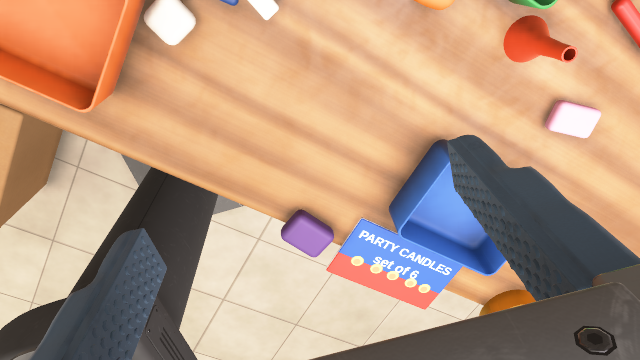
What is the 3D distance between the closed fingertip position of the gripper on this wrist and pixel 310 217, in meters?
0.342

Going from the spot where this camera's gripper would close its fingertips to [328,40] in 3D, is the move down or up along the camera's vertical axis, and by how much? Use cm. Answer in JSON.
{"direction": "up", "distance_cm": 14.7}

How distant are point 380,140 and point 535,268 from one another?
14.97 inches

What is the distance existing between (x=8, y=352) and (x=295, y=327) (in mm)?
1257

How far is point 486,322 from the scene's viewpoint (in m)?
0.064

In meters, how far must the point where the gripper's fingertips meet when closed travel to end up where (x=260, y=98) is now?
0.305

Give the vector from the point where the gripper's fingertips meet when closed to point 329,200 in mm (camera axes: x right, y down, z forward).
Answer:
(19, 14, 347)

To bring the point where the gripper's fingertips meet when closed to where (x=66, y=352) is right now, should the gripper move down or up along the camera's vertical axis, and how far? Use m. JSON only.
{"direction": "down", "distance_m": 0.033}

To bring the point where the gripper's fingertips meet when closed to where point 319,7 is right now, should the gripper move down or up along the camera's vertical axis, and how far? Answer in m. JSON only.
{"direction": "up", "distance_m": 0.173}

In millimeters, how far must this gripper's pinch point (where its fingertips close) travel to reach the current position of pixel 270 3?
294

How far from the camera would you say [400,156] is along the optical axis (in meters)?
0.481

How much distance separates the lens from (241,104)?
44.0 cm

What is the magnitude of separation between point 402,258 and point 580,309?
1.615ft

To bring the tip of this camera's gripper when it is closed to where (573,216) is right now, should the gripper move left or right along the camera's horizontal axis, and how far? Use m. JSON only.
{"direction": "right", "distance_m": 0.064}

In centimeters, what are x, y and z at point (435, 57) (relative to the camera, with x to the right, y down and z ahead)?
(11.7, -12.4, 43.2)

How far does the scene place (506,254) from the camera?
116 mm

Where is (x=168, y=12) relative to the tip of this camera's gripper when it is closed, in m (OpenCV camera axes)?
(-0.128, -0.159, 0.225)

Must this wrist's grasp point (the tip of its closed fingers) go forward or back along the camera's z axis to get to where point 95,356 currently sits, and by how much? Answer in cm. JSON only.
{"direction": "back", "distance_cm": 4.4}

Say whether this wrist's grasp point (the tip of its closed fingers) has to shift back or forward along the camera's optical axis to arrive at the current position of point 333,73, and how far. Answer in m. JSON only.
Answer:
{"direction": "forward", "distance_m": 0.278}

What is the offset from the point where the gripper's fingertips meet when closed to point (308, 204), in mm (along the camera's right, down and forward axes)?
(-6, 19, 348)
